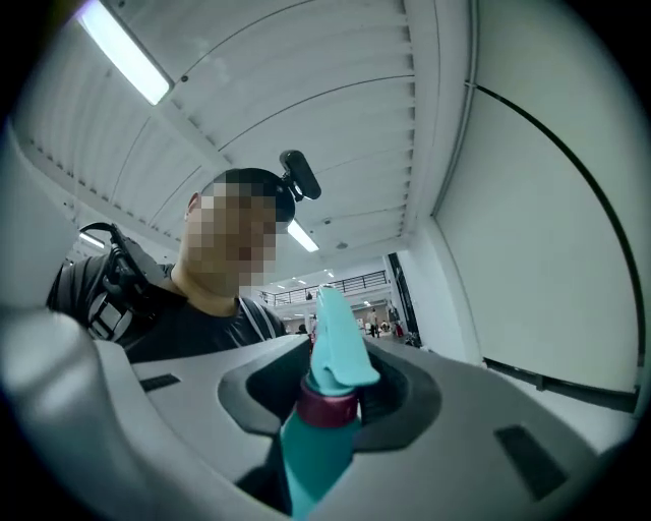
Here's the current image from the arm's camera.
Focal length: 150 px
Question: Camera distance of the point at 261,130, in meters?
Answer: 1.07

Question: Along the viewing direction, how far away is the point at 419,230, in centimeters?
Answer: 228

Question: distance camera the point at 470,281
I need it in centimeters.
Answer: 144

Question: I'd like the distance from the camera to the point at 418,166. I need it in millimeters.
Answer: 1438

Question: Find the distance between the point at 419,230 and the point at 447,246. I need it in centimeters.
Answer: 56

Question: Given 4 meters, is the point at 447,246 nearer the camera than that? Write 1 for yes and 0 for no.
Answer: 1

